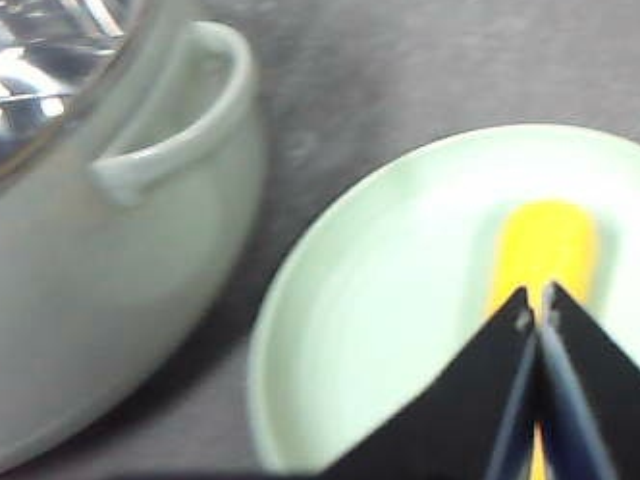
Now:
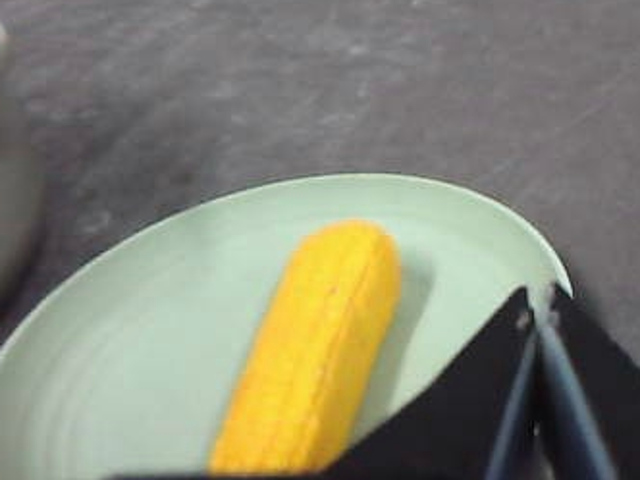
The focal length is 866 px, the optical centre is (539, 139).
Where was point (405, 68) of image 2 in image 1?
out of view
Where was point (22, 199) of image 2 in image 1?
[256, 160]
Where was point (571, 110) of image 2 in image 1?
out of view
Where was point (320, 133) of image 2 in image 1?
[493, 43]
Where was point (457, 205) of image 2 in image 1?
out of view
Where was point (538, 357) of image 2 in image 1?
on the gripper
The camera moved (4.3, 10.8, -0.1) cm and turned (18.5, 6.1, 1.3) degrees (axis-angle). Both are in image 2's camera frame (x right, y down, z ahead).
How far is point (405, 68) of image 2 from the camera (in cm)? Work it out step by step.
Same point in image 1: out of view, so can't triangulate
Estimated depth ≈ 54.2 cm
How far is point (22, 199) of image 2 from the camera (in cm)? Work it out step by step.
Same point in image 1: (256, 160)
Lens distortion: small
Corrected for the turn = (256, 160) rotated by (-18.5, -6.1, -1.3) degrees = (130, 469)
Disparity in y = 469 − 199 = 270 px
Pixels from centre = 469 − 139 = 330 px
Depth = (focal length × move down − pixels from centre × move ahead) / disparity = (866 × 10.8 − 330 × (-0.1)) / 270 = (9352.8 − (-33)) / 270 = 9385.8 / 270 = 34.8 cm
